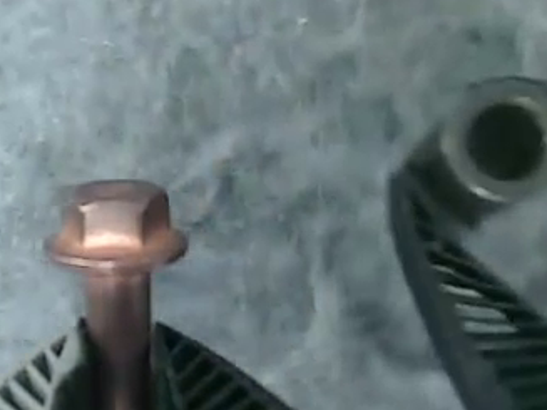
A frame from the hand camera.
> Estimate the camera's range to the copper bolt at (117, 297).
Depth: 10.7 centimetres.
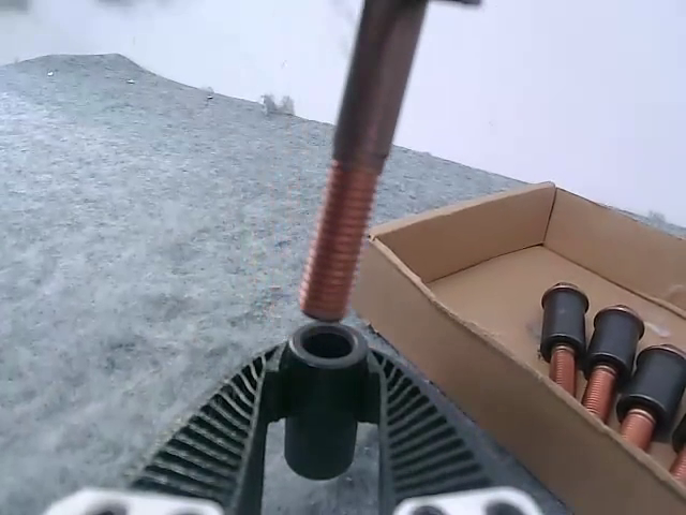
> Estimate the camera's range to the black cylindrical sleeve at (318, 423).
Depth: 11.7 centimetres.
